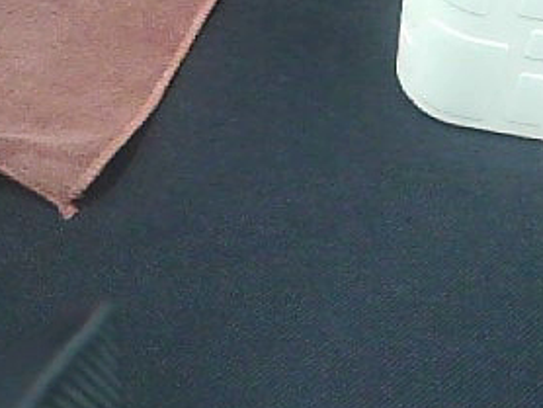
For this image, determine the depth of point (155, 155).
(A) 0.102 metres (B) 0.210 metres (C) 0.430 metres
Answer: C
For this image, determine the depth of point (22, 41).
(A) 0.704 metres (B) 0.304 metres (C) 1.071 metres (D) 0.463 metres
Answer: D
For this image, determine the depth of point (28, 262).
(A) 0.097 metres (B) 0.399 metres (C) 0.196 metres
Answer: B
For this image, determine the depth of point (426, 145).
(A) 0.438 metres (B) 0.631 metres
Answer: A
For this image, determine the depth of point (239, 326).
(A) 0.189 metres (B) 0.387 metres
Answer: B
For this image, determine the depth of point (454, 51).
(A) 0.391 metres (B) 0.735 metres
Answer: A
